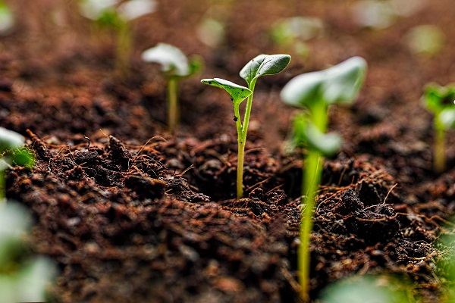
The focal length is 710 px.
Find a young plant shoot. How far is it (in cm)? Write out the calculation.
Location: (246, 92)
Endpoints: (237, 197), (260, 54)
Span in pixels = √((260 - 237)² + (197 - 54)²) = 145 px
True span ≈ 3.8 cm
Depth = focal length · true span / span in pixels = 710 · 3.8 / 145 = 18.6 cm
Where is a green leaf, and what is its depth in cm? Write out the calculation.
Location: (326, 85)
Endpoints: (281, 98), (365, 72)
Span in pixels = √((365 - 281)² + (98 - 72)²) = 88 px
True span ≈ 2.0 cm
Depth = focal length · true span / span in pixels = 710 · 2.0 / 88 = 16.1 cm
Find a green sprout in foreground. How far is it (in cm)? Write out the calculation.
Location: (317, 136)
Endpoints: (301, 298), (328, 68)
Span in pixels = √((328 - 301)² + (298 - 68)²) = 232 px
True span ≈ 5.3 cm
Depth = focal length · true span / span in pixels = 710 · 5.3 / 232 = 16.2 cm
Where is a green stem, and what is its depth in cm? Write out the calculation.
Location: (309, 200)
Endpoints: (302, 298), (320, 100)
Span in pixels = √((320 - 302)² + (298 - 100)²) = 199 px
True span ≈ 4.8 cm
Depth = focal length · true span / span in pixels = 710 · 4.8 / 199 = 17.1 cm
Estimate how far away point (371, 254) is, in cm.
18.4
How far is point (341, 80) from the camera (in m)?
0.16
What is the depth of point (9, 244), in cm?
16.0
